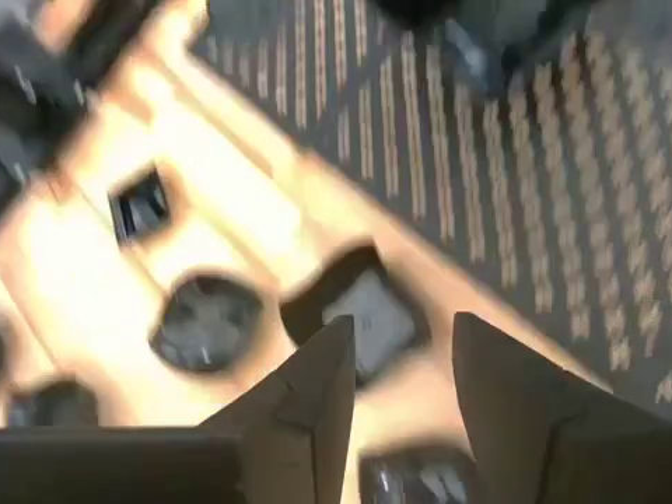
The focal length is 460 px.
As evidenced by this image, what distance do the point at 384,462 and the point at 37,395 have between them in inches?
12.19

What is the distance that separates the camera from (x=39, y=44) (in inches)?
21.27

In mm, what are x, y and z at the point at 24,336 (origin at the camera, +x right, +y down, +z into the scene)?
(-319, 87, 481)

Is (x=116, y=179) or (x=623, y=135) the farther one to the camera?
(x=116, y=179)

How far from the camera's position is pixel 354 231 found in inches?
14.11

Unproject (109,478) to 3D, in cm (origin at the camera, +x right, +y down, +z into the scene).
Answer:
(-1.8, 1.8, 3.6)

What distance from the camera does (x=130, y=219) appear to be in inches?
17.40

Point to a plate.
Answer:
[360,315]

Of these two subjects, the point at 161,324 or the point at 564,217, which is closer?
the point at 564,217

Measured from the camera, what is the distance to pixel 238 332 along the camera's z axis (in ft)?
1.169

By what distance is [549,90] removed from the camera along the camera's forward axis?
18.5 cm

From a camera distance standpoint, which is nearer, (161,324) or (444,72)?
(444,72)

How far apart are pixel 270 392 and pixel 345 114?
0.591 feet

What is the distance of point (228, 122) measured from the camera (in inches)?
17.09

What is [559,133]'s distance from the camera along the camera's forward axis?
0.588ft

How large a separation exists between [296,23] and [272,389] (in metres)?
0.233

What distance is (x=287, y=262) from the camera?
1.235 ft

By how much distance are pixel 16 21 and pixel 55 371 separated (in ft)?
1.412
